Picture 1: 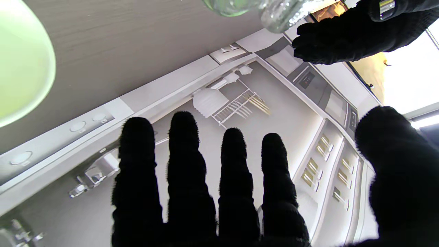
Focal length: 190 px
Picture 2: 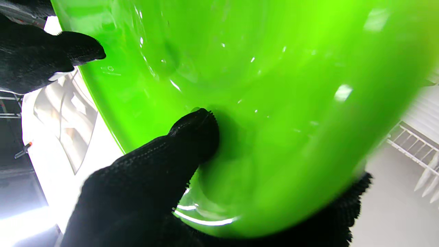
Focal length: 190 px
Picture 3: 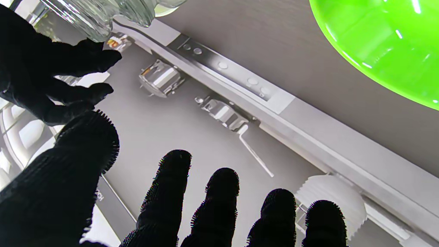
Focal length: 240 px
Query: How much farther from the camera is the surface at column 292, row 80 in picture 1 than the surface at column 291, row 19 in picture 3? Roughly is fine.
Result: 0.50 m
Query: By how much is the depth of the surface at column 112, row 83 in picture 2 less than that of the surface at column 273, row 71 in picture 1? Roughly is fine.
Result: 0.64 m
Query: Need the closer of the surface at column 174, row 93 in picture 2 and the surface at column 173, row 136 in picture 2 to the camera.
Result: the surface at column 173, row 136 in picture 2
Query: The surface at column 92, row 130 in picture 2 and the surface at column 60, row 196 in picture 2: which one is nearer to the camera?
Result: the surface at column 92, row 130 in picture 2
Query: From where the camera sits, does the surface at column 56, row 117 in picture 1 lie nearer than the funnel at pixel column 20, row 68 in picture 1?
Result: no
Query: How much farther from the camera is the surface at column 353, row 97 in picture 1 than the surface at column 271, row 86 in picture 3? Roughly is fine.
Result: 0.48 m
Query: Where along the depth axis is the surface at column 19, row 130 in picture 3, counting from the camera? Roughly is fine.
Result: ~0.69 m
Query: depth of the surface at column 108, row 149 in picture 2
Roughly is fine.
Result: ~0.58 m
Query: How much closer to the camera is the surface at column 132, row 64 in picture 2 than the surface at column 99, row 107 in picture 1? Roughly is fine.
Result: 0.29 m
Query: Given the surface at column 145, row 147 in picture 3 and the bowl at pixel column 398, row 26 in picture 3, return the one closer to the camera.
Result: the bowl at pixel column 398, row 26 in picture 3
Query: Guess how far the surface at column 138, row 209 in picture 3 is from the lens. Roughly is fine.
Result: ~0.50 m
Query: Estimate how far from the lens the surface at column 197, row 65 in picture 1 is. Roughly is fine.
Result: ~0.61 m
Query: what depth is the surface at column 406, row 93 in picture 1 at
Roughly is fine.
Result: ~3.01 m
